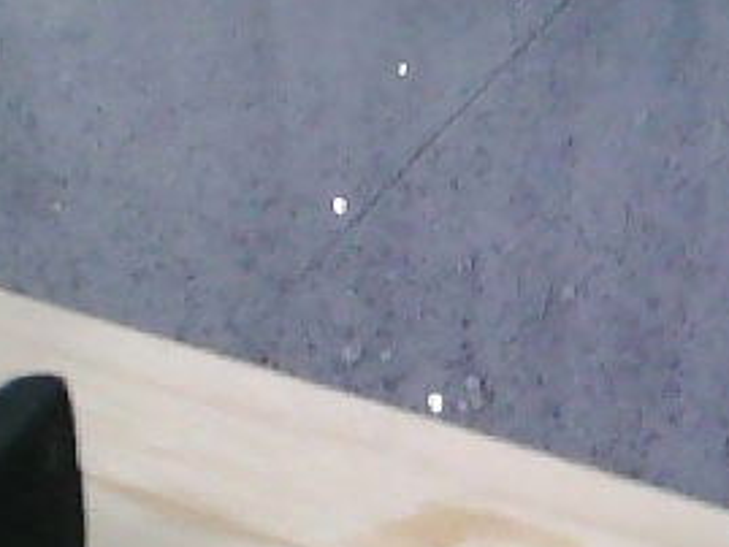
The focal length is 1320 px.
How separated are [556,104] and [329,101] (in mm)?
87

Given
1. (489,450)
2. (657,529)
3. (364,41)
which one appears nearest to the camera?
(657,529)

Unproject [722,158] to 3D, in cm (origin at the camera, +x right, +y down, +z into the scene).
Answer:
(12.5, -3.9, 45.6)

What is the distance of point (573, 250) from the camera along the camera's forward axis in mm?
417

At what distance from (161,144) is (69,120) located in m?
0.041

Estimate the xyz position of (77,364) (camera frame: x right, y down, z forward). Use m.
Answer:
(-0.072, 0.022, 0.358)

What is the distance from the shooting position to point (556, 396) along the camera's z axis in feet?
1.190

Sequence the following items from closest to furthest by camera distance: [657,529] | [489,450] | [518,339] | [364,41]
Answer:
[657,529]
[489,450]
[518,339]
[364,41]

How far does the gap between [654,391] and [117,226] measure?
185 millimetres

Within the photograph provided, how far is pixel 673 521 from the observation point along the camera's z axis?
0.300m

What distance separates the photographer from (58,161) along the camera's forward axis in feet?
1.572

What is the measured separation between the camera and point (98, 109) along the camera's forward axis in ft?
1.671

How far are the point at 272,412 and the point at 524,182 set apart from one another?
151mm

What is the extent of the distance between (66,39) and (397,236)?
0.206 m

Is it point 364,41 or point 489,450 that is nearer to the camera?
point 489,450

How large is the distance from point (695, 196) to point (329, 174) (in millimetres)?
126

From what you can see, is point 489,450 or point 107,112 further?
point 107,112

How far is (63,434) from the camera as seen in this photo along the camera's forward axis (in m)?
0.117

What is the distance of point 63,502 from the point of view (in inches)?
4.61

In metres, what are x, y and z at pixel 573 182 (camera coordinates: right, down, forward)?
(0.071, -0.030, 0.449)

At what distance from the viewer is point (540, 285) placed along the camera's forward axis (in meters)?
0.404

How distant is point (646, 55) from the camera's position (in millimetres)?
522
